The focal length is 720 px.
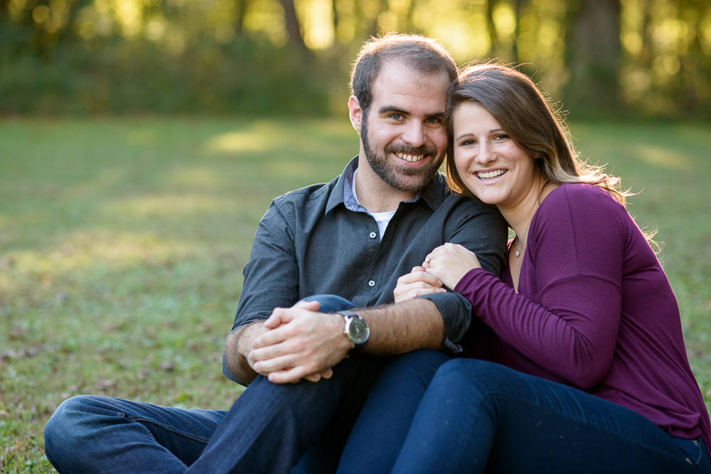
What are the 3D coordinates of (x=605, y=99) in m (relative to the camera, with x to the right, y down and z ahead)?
(8.68, -4.77, 24.97)

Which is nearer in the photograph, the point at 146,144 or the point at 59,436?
the point at 59,436

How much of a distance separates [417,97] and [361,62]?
44cm

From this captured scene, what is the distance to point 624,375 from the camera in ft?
8.75

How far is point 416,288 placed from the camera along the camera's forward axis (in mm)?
2994

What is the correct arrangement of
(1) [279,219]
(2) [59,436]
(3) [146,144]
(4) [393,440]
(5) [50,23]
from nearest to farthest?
(4) [393,440] → (2) [59,436] → (1) [279,219] → (3) [146,144] → (5) [50,23]

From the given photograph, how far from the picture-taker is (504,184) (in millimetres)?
3150

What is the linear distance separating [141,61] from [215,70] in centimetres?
245

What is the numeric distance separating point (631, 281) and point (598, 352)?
36 centimetres

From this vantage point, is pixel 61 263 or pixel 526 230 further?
pixel 61 263

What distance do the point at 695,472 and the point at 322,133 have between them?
19508mm

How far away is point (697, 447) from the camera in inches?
101

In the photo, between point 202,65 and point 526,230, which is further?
point 202,65

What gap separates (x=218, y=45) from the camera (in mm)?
25031

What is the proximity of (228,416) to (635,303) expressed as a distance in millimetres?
1582

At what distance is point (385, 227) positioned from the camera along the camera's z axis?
11.7 ft

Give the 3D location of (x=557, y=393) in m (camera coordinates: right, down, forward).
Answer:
(0.70, 0.54, 2.48)

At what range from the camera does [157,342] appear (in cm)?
586

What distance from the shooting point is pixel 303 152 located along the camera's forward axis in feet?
60.3

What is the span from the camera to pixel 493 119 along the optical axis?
3078 millimetres

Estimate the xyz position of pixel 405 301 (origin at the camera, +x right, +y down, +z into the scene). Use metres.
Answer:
(0.20, 0.26, 2.86)

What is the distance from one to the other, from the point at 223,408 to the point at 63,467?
165 centimetres

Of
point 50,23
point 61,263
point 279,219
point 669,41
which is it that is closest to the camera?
point 279,219
